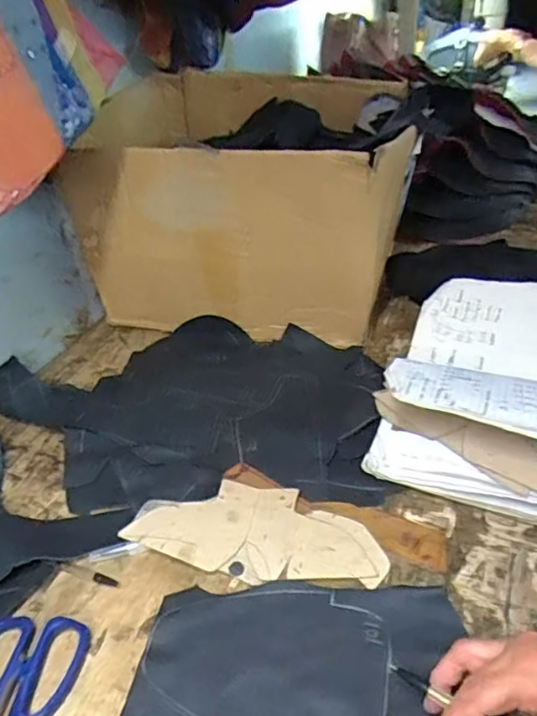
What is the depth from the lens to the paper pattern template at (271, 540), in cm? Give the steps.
Edge pixels: (119, 531), (389, 567)
Physical size across the view: about 23.0 cm
Size in pixels = sqrt((389 - 119)^2 + (567 - 531)^2) = 272 px
Focal length: about 570 px
Depth = focal length * physical size / size in pixels = 570 * 23.0 / 272 = 48.2 cm
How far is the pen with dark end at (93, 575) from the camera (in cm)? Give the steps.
Edge pixels: (61, 564), (118, 585)
Physical size across the view: about 5.0 cm
Size in pixels = sqrt((118 - 61)^2 + (585 - 564)^2) = 61 px
Depth = focal length * physical size / size in pixels = 570 * 5.0 / 61 = 46.7 cm
